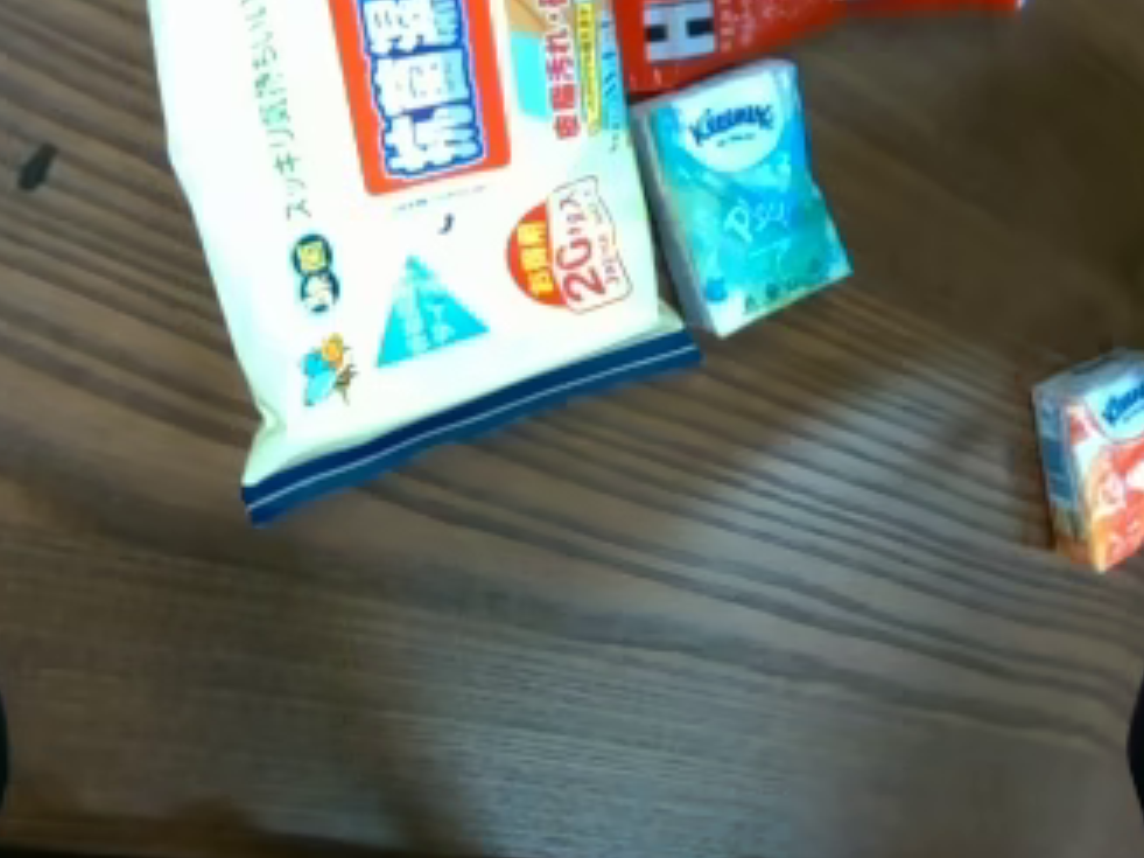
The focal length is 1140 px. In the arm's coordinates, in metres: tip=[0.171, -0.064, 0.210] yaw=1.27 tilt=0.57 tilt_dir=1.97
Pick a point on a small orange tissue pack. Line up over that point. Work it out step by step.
Small orange tissue pack: pixel (1107, 400)
Where the gripper would land: (184, 340)
Error right in the picture ≈ 0.330 m
Error up in the picture ≈ -0.038 m
Picture right, in the arm's axes = (cos(yaw), sin(yaw)) = (cos(1.27), sin(1.27)) = (0.296, 0.955)
Picture up, in the arm's axes = (-sin(yaw), cos(yaw)) = (-0.955, 0.296)
Move = error right × picture right + error up × picture up = 0.330 × (0.296, 0.955) + (-0.038) × (-0.955, 0.296) = (0.134, 0.304) m
New position = tip + move = (0.171, -0.064) + (0.134, 0.304) = (0.305, 0.240) m
Distance to move = √(0.134² + 0.304²) = 0.332 m
Lined up before moving (within 0.02 m)? 0.332 ≥ 0.02, so no
